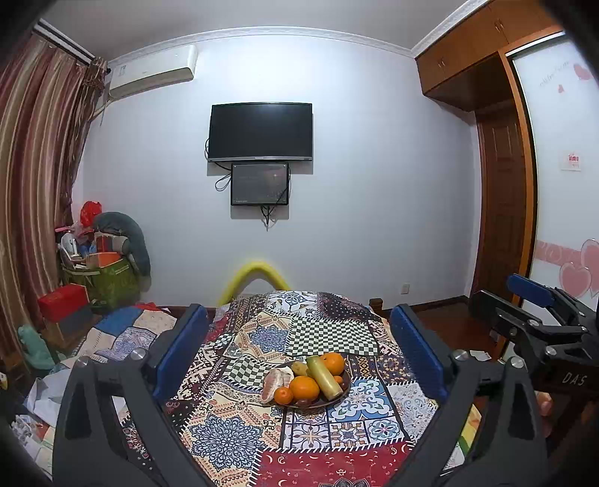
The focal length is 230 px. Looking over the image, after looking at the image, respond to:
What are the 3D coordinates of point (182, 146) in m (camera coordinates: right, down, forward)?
(-0.873, -0.708, 1.442)

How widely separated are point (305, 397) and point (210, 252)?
1.415 metres

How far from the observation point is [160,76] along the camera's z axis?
47.87 inches

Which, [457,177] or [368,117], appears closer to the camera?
[368,117]

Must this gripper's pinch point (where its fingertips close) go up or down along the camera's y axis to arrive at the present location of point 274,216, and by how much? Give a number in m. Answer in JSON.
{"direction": "up", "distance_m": 0.216}

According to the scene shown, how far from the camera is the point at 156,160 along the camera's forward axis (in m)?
1.428

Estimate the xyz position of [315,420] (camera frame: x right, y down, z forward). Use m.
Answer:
(0.029, 0.341, 0.341)

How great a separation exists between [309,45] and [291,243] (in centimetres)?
167.7

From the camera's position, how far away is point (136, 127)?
4.432 ft

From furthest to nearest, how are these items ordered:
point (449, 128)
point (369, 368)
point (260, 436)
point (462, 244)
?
point (462, 244) → point (449, 128) → point (369, 368) → point (260, 436)

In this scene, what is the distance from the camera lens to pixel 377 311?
43.15 inches

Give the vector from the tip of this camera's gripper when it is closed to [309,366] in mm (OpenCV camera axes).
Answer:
(19, 227, 304)

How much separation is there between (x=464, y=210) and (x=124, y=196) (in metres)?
3.043

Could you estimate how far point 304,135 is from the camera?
4.854 feet

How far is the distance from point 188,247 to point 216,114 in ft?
3.230

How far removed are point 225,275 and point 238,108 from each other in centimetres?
122.6

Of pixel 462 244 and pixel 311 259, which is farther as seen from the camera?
pixel 462 244

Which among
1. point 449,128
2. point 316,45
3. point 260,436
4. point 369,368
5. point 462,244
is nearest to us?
point 260,436

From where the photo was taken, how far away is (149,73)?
1159mm

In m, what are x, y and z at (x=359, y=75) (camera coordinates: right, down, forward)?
(0.495, -1.382, 1.504)

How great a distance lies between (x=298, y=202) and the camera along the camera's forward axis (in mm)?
1623

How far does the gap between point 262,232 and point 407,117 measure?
1544 mm

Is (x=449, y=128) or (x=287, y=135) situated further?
(x=449, y=128)

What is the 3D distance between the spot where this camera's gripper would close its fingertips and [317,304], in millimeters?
749

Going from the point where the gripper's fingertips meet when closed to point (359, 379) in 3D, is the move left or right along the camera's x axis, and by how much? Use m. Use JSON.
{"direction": "right", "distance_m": 0.139}

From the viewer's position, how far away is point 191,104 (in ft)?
4.568

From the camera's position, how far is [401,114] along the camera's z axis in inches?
62.92
